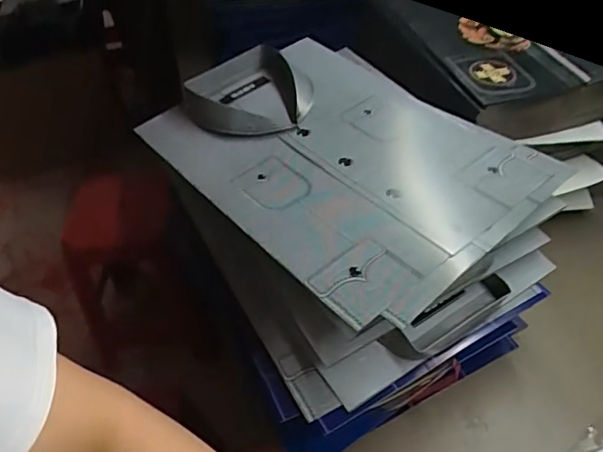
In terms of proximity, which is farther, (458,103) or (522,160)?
(458,103)

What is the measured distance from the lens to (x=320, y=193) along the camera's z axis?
518 millimetres

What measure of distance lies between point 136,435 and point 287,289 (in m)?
0.205

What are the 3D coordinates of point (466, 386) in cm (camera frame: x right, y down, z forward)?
(19.2, 18.7, 59.2)

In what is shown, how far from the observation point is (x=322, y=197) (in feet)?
1.681

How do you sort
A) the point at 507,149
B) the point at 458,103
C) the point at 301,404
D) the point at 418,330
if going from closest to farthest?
the point at 301,404, the point at 418,330, the point at 507,149, the point at 458,103

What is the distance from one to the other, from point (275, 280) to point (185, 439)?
0.179 meters

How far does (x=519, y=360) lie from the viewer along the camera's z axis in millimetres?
598

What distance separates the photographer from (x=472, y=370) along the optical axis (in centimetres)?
58.9

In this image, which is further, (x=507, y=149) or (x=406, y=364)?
(x=507, y=149)

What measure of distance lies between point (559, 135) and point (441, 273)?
0.343 meters

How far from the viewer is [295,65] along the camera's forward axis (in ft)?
2.196

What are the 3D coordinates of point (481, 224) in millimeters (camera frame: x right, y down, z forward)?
(167, -1, 473)

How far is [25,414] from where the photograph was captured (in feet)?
0.810

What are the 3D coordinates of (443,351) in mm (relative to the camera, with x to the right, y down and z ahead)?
(136, 119, 485)

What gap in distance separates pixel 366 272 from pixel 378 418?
0.184m

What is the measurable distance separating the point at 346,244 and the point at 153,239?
1154 mm

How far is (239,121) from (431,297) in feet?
1.019

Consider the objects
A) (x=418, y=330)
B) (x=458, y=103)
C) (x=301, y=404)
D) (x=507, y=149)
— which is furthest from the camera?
(x=458, y=103)

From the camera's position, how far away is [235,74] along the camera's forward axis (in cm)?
65.2

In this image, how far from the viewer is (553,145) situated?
66.1 centimetres

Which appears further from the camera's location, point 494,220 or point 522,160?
point 522,160

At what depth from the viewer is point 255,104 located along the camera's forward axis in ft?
2.157
